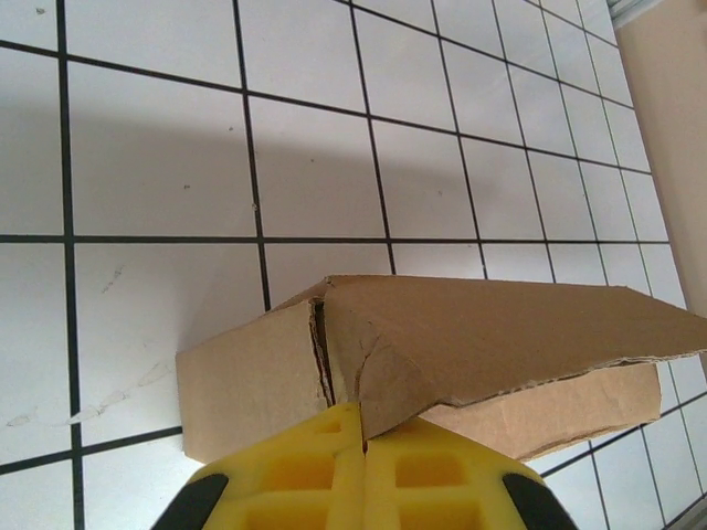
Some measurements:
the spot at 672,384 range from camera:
20.2 inches
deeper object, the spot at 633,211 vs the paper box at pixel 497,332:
The spot at 633,211
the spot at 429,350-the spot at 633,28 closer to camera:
The spot at 429,350
